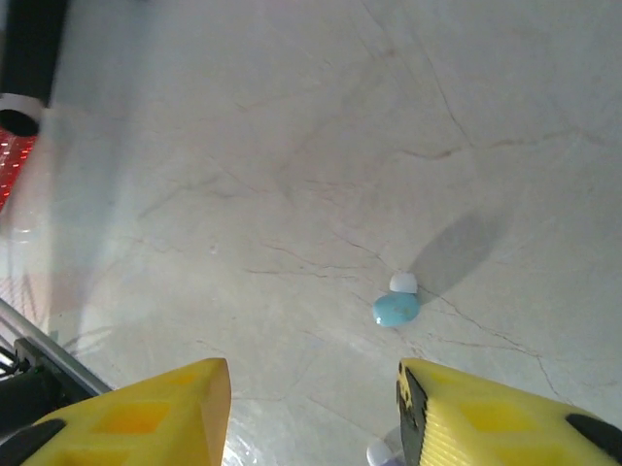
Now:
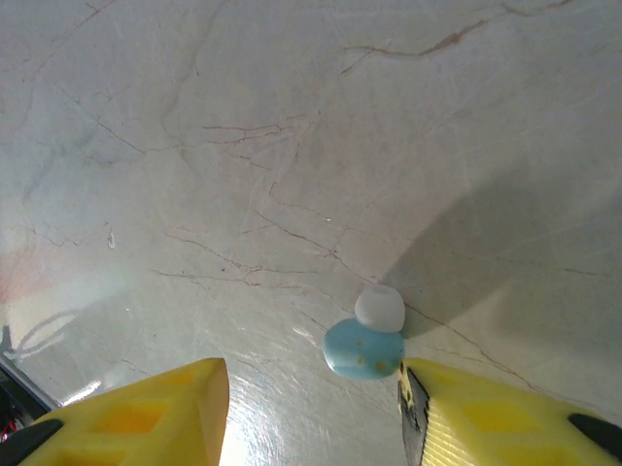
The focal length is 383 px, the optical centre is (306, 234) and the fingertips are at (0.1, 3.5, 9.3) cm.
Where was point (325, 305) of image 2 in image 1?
[368, 288]
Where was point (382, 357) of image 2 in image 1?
[407, 305]
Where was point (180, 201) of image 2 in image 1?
[278, 223]
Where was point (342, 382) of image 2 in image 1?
[381, 333]
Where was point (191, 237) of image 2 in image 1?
[281, 246]
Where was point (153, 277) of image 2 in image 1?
[243, 274]
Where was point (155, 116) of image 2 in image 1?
[271, 171]
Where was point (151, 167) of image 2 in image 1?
[260, 201]
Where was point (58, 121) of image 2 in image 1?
[192, 167]
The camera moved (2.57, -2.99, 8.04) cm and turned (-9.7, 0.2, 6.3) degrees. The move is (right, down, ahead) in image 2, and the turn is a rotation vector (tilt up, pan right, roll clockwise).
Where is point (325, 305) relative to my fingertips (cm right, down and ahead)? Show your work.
In image 1: (368, 288)
Lens distortion: small
With the camera's turn undone = (368, 288) rotated by (9.7, -0.2, -6.3) degrees = (368, 216)
Parallax in y = 216 − 305 = -89 px
Pixels from centre = 216 − 234 = -18 px
Depth = (focal length × move down − pixels from centre × move ahead) ÷ parallax = (383 × (-2.99) − (-18) × 8.04) ÷ (-89) = (-1145.17 − (-144.72)) ÷ (-89) = -1000.45 ÷ (-89) = 11.2 cm
Right of the camera = (x − centre x) × depth ÷ focal length = (325 − 306) × 11.2 ÷ 383 = 0.6 cm
Down from the camera = (y − centre y) × depth ÷ focal length = (305 − 234) × 11.2 ÷ 383 = 2.1 cm
Offset = (right, down, depth) − fingertips = (0.6, 2.1, 11.2) − (0.1, 3.5, 9.3) = (0.5, -1.4, 1.9) cm
Would the fingertips close on that exact spot? no
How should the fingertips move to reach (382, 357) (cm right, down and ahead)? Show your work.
In image 1: (407, 305)
Lens distortion: small
With the camera's turn undone = (407, 305) rotated by (9.7, -0.2, -6.3) degrees = (408, 228)
Parallax in y = 228 − 357 = -129 px
Pixels from centre = 228 − 234 = -6 px
Depth = (focal length × move down − pixels from centre × move ahead) ÷ parallax = (383 × (-2.99) − (-6) × 8.04) ÷ (-129) = (-1145.17 − (-48.24)) ÷ (-129) = -1096.93 ÷ (-129) = 8.5 cm
Right of the camera = (x − centre x) × depth ÷ focal length = (382 − 306) × 8.5 ÷ 383 = 1.7 cm
Down from the camera = (y − centre y) × depth ÷ focal length = (357 − 234) × 8.5 ÷ 383 = 2.7 cm
Offset = (right, down, depth) − fingertips = (1.7, 2.7, 8.5) − (0.1, 3.5, 9.3) = (1.6, -0.8, -0.8) cm
Would the fingertips close on that exact spot? yes
